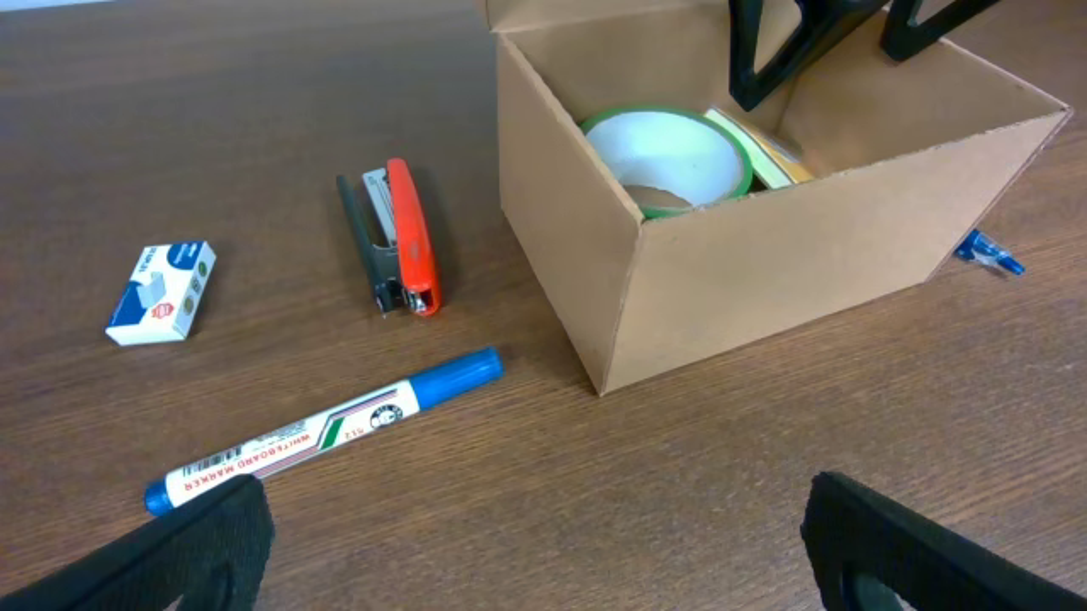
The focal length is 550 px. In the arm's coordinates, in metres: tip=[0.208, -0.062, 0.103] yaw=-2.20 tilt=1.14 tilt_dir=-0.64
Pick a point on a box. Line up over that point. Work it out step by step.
Box: pixel (765, 223)
Spot straight below the gripper: below the image
Error right in the image ~ 0.074 m
Error up in the image ~ 0.104 m
Image right, in the arm's axes = (cos(yaw), sin(yaw)) = (cos(-2.20), sin(-2.20)) = (-0.589, -0.808)
Image up, in the arm's axes = (-sin(yaw), cos(yaw)) = (0.808, -0.589)
Move = error right * image right + error up * image up = 0.074 * (-0.589, -0.808) + 0.104 * (0.808, -0.589) = (0.040, -0.121) m
Target = tip + move = (0.208, -0.062) + (0.040, -0.121) = (0.248, -0.183) m
Distance to move = sqrt(0.040**2 + (-0.121)**2) = 0.127 m
Lined up already (within 0.02 m)? 0.127 >= 0.02, so no
